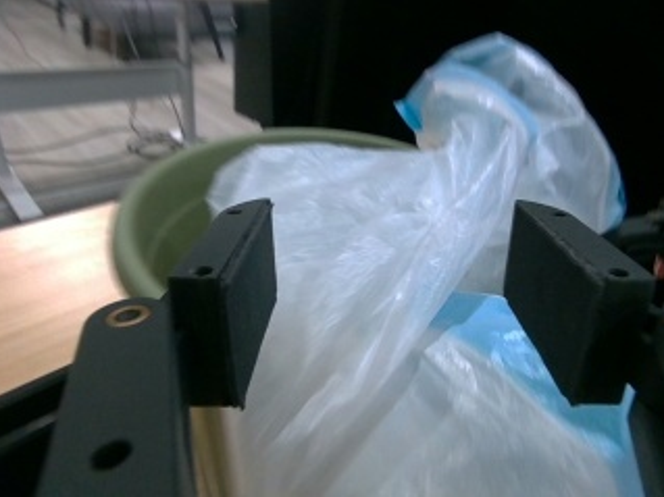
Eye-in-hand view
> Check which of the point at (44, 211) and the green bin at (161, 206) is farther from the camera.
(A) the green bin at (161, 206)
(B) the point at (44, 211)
(B) the point at (44, 211)
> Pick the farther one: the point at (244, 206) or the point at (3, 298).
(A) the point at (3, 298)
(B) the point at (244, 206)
(A) the point at (3, 298)
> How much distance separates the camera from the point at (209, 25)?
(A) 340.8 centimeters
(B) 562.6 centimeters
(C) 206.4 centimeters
(A) 340.8 centimeters
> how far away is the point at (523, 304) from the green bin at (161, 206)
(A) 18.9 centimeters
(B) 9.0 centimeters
(A) 18.9 centimeters
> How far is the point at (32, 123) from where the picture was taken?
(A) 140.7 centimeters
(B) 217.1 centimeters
(B) 217.1 centimeters
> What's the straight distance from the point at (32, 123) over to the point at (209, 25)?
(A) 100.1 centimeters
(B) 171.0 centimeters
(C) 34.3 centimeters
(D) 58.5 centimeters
(B) 171.0 centimeters
